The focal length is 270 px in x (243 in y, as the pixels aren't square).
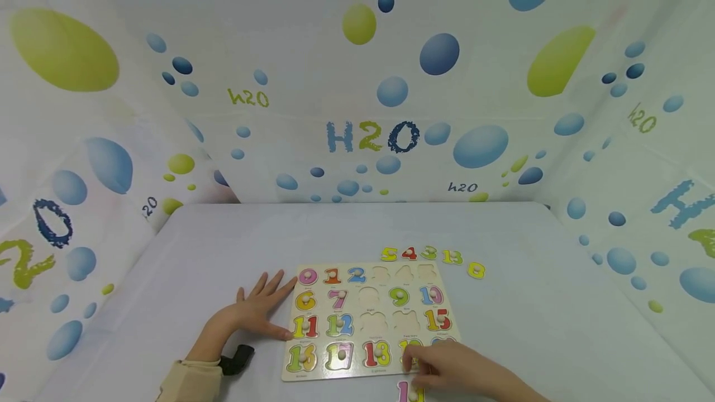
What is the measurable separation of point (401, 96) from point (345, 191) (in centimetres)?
30.6

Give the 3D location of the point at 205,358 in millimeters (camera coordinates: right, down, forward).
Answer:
(-217, 238, 363)

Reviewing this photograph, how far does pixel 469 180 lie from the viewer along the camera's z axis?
716 millimetres

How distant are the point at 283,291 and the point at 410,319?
241 millimetres

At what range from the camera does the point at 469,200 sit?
771 millimetres

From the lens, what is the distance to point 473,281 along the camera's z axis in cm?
55.2

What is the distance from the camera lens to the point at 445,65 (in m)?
0.466

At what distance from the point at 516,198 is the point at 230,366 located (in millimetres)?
807

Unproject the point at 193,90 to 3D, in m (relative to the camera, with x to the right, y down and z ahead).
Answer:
(-0.307, -0.218, 0.479)

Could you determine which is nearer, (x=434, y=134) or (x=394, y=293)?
(x=394, y=293)

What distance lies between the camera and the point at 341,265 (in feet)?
1.861

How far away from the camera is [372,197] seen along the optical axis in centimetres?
72.8

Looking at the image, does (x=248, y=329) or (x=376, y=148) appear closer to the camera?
(x=248, y=329)

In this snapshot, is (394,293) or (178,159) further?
(178,159)

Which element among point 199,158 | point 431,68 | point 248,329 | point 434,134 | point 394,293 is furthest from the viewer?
point 199,158

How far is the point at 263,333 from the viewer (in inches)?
16.65

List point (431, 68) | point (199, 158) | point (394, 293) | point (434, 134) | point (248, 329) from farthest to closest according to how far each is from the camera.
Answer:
point (199, 158) → point (434, 134) → point (394, 293) → point (431, 68) → point (248, 329)

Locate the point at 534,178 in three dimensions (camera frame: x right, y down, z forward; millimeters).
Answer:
(479, -68, 757)

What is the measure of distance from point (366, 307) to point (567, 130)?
65.3 cm

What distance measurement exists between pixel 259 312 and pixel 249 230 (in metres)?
0.262

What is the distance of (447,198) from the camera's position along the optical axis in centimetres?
75.2

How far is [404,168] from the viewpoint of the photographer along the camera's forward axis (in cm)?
65.4

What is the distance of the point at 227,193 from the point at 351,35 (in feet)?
1.757
